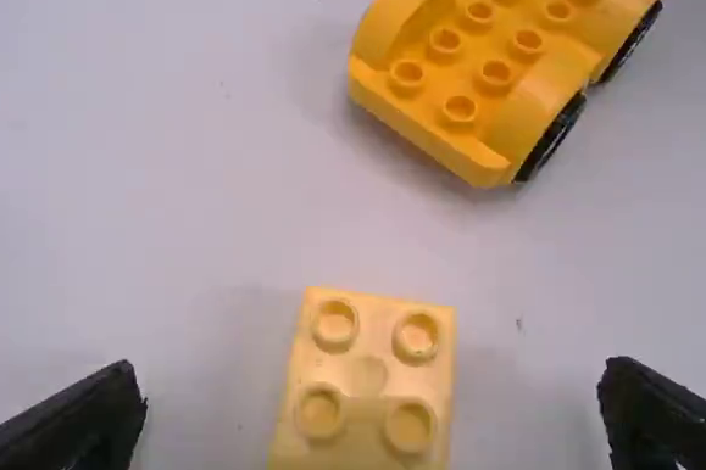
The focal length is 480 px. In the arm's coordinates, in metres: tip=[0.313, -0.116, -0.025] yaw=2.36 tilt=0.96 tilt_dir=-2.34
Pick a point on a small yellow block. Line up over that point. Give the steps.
Small yellow block: pixel (366, 404)
Spot straight below the gripper: (372, 385)
Gap right in the picture ≈ -0.001 m
Gap up in the picture ≈ -0.004 m
Picture right, in the arm's axes = (cos(yaw), sin(yaw)) = (cos(2.36), sin(2.36)) = (-0.710, 0.704)
Picture up, in the arm's axes = (-sin(yaw), cos(yaw)) = (-0.704, -0.710)
Move = gap right × picture right + gap up × picture up = -0.001 × (-0.710, 0.704) + (-0.004) × (-0.704, -0.710) = (0.004, 0.002) m
Goal = tip + move = (0.313, -0.116) + (0.004, 0.002) = (0.317, -0.114) m
Distance to move = √(0.004² + 0.002²) = 0.004 m
Lined up before the move (within 0.02 m)? 0.004 < 0.02, so yes
